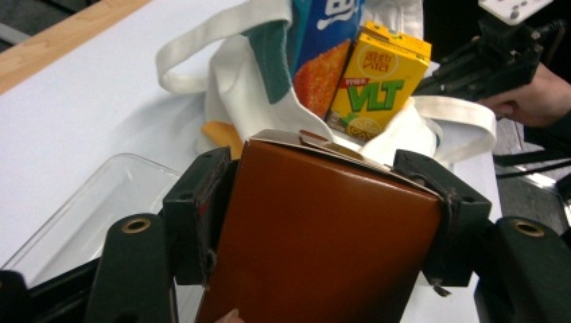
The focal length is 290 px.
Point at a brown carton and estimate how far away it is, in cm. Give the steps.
Position in the image: (323, 236)
Edges: (223, 229), (412, 282)
Size in pixels = √((412 − 223)² + (282 − 229)²) = 196 px
True size ≈ 5.3 cm
Depth = focal length × true size ÷ size in pixels = 290 × 5.3 ÷ 196 = 7.8 cm
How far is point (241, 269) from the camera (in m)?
0.08
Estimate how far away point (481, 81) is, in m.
0.31
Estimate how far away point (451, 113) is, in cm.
29.0
